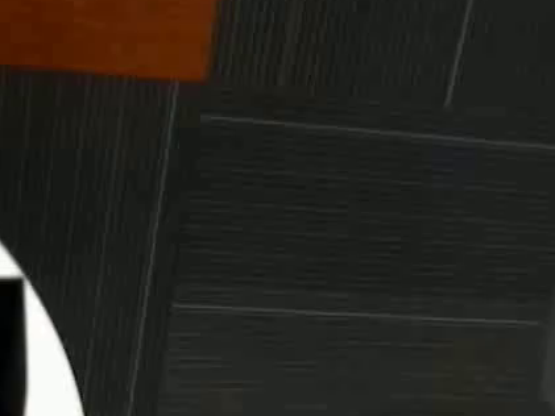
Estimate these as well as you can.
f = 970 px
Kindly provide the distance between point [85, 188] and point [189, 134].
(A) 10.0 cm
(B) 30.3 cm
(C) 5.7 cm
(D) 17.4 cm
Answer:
D
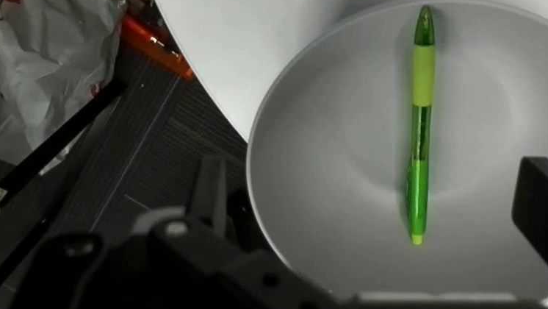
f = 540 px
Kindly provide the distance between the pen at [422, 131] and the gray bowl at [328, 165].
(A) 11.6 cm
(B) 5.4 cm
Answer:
B
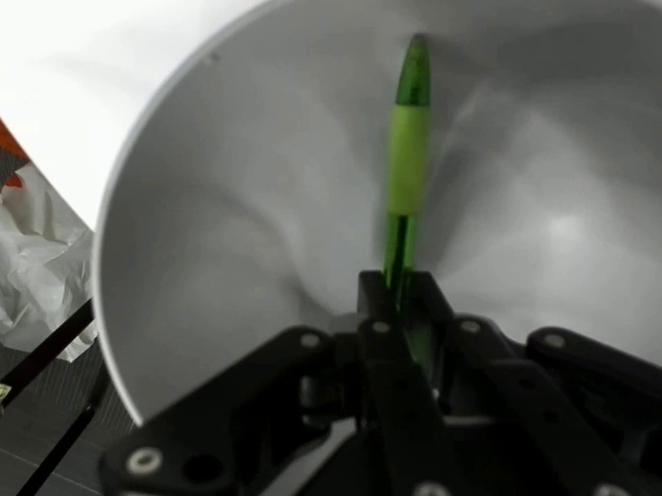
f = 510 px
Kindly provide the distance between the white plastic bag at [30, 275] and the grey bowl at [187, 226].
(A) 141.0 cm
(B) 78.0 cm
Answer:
B
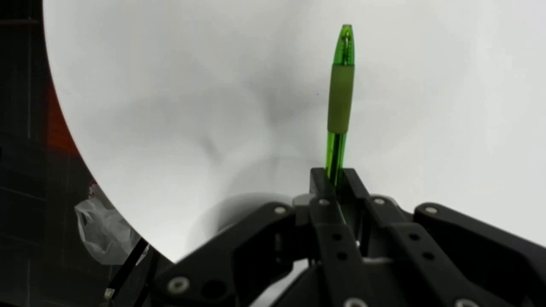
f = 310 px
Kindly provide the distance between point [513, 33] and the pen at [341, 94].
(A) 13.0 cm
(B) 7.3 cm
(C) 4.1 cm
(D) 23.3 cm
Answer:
D
